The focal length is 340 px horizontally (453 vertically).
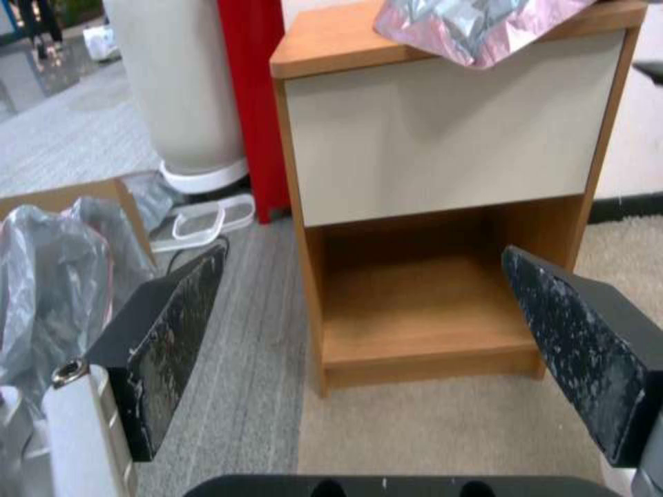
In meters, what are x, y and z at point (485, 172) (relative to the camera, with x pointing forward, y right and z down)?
(0.411, 0.189, -0.070)

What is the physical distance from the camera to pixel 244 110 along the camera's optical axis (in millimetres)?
883

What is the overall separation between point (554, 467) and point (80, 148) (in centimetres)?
217.6

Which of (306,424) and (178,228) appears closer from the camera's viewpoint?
(306,424)

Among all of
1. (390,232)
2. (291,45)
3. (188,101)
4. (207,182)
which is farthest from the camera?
(207,182)

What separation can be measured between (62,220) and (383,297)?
59.4 cm

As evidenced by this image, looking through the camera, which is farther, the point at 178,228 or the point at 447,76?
the point at 178,228

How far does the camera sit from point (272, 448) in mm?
560

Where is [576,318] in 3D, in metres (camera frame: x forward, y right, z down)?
(0.086, 0.063, 0.014)

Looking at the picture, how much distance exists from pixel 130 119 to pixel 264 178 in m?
1.50

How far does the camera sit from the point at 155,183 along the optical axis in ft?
3.61

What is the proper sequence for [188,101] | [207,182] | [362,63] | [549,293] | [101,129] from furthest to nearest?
[101,129] > [207,182] > [188,101] > [362,63] > [549,293]

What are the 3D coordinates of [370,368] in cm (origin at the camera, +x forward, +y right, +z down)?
(59.5, 6.9, 15.9)

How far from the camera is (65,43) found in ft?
14.12

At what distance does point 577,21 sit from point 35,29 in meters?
5.77

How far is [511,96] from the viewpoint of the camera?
0.37m

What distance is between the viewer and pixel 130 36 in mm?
889

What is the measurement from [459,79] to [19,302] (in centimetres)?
68.4

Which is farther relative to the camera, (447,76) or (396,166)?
(396,166)

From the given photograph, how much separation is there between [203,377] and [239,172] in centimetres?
60.7

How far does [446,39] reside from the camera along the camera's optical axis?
0.31 meters

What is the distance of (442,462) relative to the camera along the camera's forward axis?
1.691 feet

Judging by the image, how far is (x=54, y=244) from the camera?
57.9 centimetres
